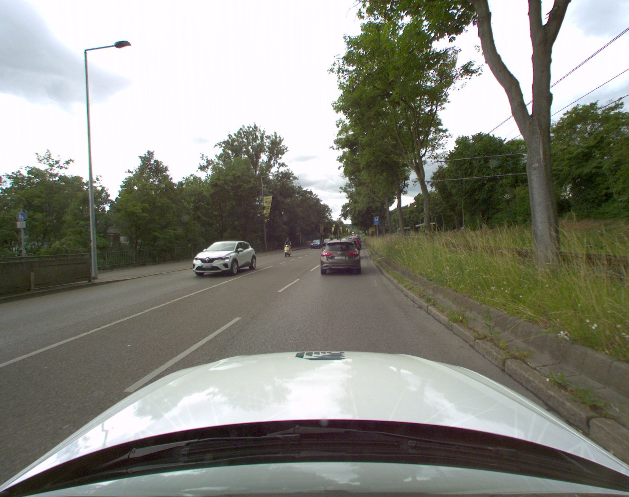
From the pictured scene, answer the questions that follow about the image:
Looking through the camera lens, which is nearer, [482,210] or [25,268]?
[25,268]

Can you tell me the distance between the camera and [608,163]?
19882 millimetres

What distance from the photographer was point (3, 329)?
213 inches

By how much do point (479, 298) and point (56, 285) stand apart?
1242 cm

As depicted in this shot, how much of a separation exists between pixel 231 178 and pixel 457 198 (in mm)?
31933

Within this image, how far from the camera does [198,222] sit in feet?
101

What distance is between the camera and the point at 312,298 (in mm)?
7769

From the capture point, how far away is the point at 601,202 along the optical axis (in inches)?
849

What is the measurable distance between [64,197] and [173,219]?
23.6 feet

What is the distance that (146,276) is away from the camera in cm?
1374

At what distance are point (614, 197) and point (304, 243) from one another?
160ft

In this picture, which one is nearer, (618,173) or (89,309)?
(89,309)

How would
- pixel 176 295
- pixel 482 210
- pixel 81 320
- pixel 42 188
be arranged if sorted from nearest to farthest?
pixel 81 320, pixel 176 295, pixel 42 188, pixel 482 210

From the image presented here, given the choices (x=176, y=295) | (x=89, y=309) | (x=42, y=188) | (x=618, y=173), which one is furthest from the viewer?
(x=42, y=188)

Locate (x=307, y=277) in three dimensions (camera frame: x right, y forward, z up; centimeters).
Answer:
(-28, 1215, -114)

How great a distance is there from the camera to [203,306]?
23.1ft

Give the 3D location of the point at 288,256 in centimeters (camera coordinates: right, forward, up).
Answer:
(-243, 2773, -69)

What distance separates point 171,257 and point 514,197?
35177 millimetres

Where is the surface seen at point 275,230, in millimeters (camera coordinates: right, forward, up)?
(-6144, 47607, 2874)

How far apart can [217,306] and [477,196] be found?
3668cm

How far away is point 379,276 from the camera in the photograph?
11.9 metres

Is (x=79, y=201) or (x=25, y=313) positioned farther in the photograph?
(x=79, y=201)

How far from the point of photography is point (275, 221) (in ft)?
150
